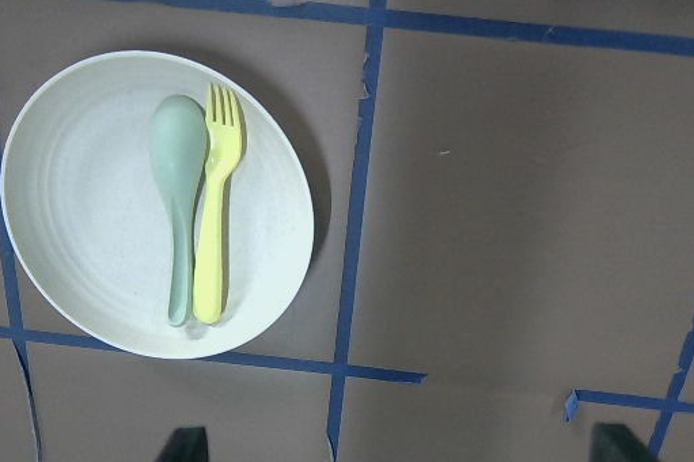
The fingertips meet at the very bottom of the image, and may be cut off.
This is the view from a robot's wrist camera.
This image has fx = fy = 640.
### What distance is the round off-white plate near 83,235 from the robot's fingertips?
About 13.3 inches

